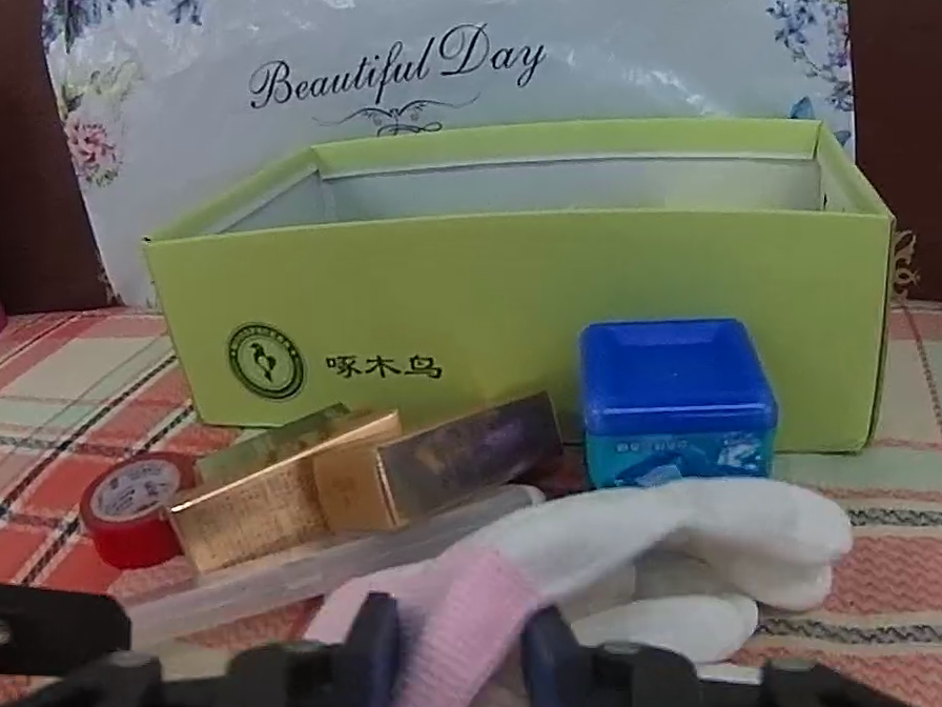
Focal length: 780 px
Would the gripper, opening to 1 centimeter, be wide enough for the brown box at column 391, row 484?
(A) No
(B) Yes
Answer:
A
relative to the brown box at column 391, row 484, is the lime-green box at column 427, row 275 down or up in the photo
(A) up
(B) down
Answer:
A
